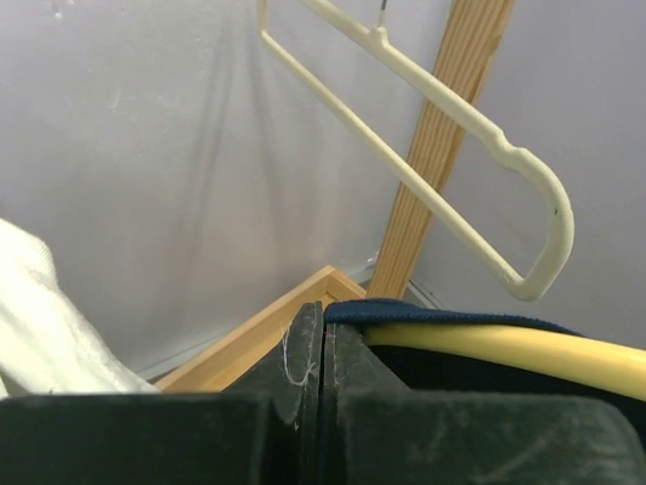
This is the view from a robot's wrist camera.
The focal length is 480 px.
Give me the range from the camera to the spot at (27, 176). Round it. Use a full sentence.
The distance between the lens and the spot at (27, 176) is 43 centimetres.
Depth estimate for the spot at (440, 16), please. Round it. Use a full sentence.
From the viewpoint of this photo, the spot at (440, 16) is 60 centimetres away.
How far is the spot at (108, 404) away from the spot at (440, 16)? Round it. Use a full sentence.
The spot at (440, 16) lies at a distance from the spot at (108, 404) of about 66 centimetres.
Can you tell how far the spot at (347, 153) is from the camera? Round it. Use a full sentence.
The depth of the spot at (347, 153) is 66 centimetres.
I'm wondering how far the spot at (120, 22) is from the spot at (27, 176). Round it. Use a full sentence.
The spot at (120, 22) lies at a distance from the spot at (27, 176) of about 16 centimetres.
